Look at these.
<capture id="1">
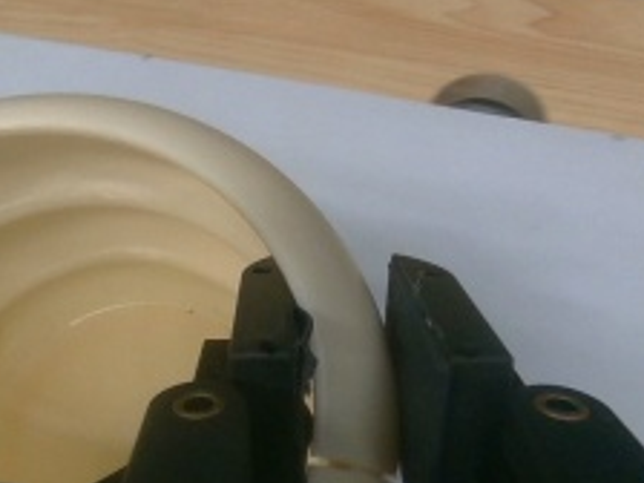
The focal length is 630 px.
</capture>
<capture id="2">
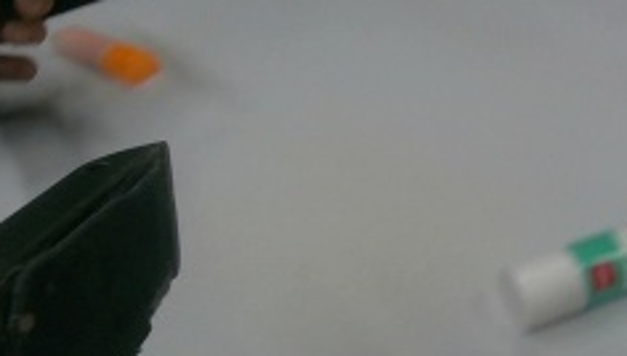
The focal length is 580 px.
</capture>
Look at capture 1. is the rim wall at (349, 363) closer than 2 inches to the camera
Nope
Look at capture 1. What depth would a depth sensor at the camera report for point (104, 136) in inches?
4.1 inches
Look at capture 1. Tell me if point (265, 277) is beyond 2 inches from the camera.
Yep
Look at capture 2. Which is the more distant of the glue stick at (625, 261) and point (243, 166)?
Point (243, 166)
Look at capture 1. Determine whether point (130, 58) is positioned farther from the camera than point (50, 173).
Yep
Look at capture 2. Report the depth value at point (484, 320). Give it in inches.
9.2 inches
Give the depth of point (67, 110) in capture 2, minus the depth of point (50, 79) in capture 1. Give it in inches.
5.9 inches
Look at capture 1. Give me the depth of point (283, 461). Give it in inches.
2.9 inches
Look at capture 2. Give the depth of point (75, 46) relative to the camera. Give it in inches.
18.9 inches
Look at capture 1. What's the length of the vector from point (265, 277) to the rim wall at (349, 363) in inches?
0.7 inches
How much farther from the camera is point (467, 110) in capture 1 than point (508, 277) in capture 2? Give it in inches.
1.4 inches
